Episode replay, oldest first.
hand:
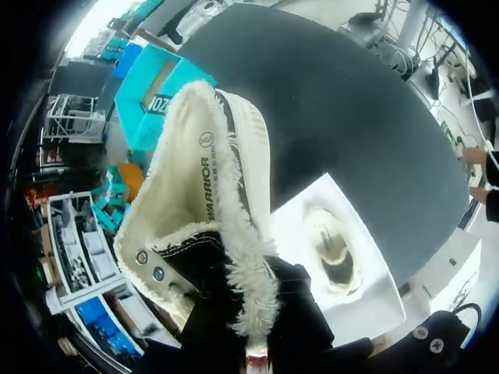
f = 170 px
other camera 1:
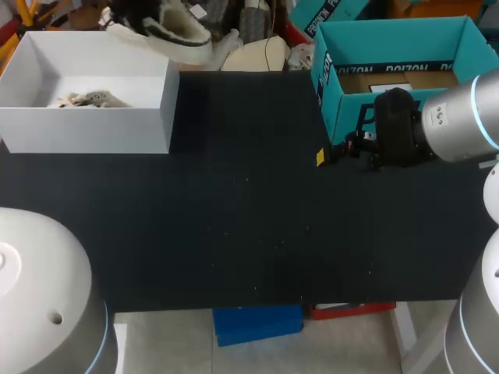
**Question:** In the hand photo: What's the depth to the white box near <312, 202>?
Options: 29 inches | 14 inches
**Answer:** 14 inches

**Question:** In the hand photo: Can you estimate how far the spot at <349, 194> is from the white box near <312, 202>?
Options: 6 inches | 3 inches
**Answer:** 3 inches

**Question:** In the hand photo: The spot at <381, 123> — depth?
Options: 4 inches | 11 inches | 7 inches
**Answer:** 11 inches

